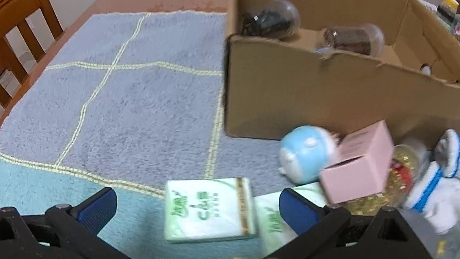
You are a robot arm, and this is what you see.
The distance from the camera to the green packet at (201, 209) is 17.6 cm.
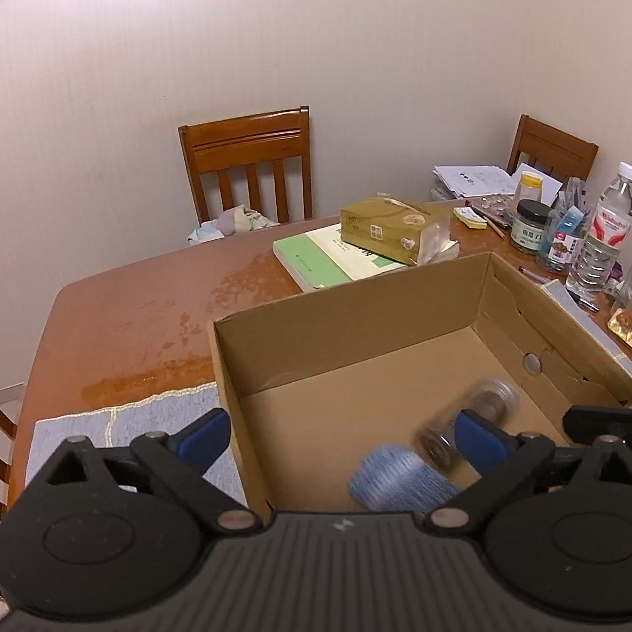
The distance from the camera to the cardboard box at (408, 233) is 44.6 cm.
